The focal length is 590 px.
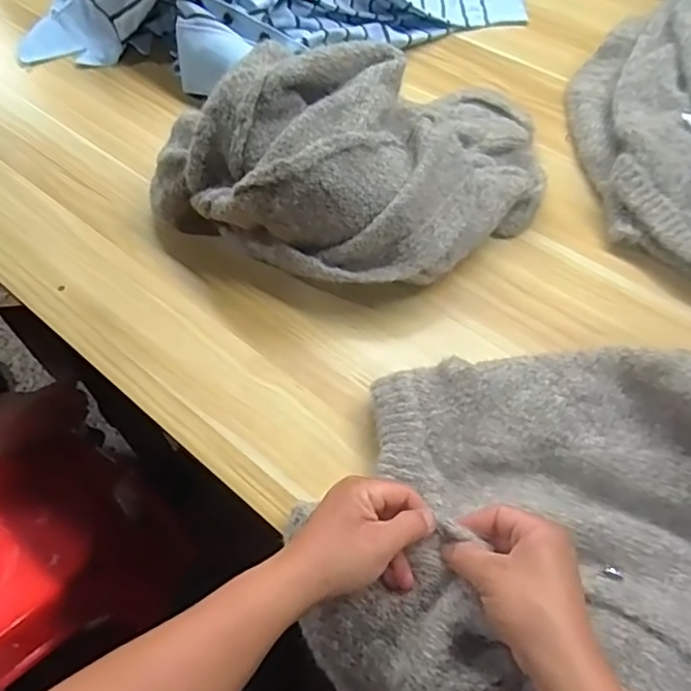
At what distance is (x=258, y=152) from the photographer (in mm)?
546

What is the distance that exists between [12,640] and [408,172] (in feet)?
2.09

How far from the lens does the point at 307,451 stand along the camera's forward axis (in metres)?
0.51

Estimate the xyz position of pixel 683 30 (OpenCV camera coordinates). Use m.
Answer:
(0.395, -0.368, 0.694)

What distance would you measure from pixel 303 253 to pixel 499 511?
301mm

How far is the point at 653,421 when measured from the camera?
0.48m

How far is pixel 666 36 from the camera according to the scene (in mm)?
723

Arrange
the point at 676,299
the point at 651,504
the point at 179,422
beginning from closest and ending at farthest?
the point at 651,504, the point at 179,422, the point at 676,299

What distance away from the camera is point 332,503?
1.357ft

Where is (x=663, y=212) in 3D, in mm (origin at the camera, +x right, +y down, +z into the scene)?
(322, -135, 603)

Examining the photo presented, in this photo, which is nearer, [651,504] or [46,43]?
[651,504]

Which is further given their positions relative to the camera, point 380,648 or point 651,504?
point 651,504

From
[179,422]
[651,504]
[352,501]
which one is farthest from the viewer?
[179,422]

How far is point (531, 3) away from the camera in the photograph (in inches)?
35.85

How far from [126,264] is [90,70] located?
37.9 centimetres

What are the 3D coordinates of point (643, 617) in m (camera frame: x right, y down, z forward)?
(0.192, 0.175, 0.382)

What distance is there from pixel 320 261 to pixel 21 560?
48.5cm

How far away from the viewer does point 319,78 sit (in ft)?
1.79

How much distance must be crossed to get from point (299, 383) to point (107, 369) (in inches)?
6.87

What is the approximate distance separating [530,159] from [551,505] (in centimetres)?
42.2

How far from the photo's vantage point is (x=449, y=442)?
1.567 ft

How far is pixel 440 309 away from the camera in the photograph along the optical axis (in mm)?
593

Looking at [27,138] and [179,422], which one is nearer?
[179,422]
